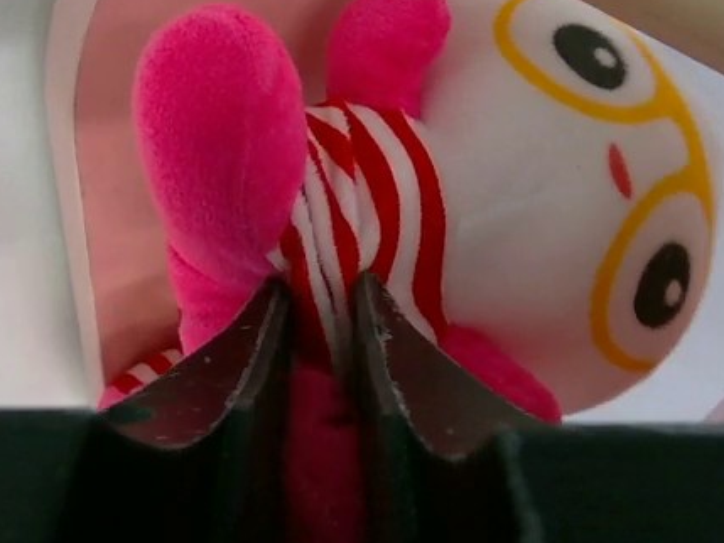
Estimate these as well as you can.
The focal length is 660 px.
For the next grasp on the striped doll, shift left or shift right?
right
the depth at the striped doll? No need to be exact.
0.15 m
